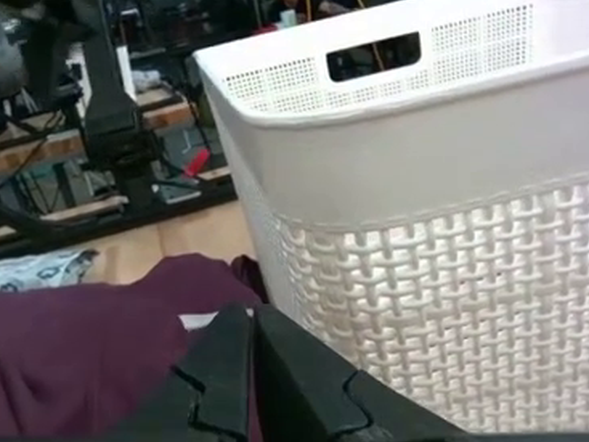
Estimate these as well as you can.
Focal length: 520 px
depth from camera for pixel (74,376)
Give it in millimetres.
~237 millimetres
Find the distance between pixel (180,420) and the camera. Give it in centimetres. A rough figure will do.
~6 centimetres
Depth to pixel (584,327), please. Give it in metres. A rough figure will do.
~0.13 metres
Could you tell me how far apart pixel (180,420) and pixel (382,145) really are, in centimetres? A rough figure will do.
~6 centimetres
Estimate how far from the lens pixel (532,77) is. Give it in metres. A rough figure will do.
~0.10 metres
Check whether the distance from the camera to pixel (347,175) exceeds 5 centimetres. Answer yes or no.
yes
